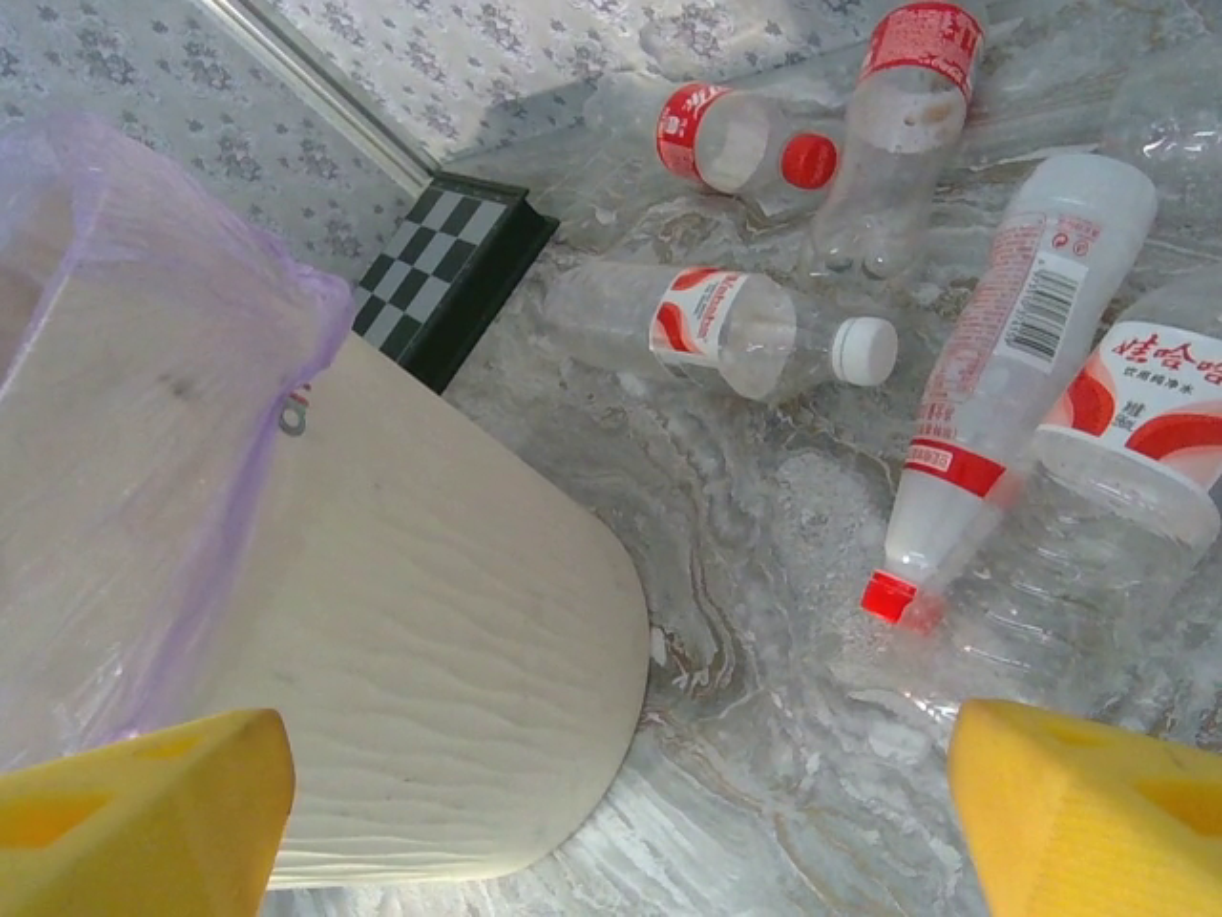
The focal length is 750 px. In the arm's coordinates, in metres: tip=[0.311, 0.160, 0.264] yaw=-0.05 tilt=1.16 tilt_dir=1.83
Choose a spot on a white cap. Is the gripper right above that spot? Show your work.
White cap: at (863, 348)
Where the gripper would land: (1027, 888)
Offset right in the image ~ 0.005 m (measured in the arm's xy plane; from this camera angle, the point appears left of the landing spot)
Offset up in the image ~ 0.213 m
Image right, in the arm's axes = (cos(yaw), sin(yaw)) = (cos(-0.05), sin(-0.05)) = (0.999, -0.050)
Image up, in the arm's axes = (-sin(yaw), cos(yaw)) = (0.050, 0.999)
Move = offset right * image right + offset up * image up = 0.005 * (0.999, -0.050) + 0.213 * (0.050, 0.999) = (0.016, 0.213) m
Goal = tip + move = (0.311, 0.160) + (0.016, 0.213) = (0.327, 0.373) m
Length of the move = sqrt(0.016**2 + 0.213**2) = 0.214 m
Lined up (within 0.02 m)? 0.214 >= 0.02, so no
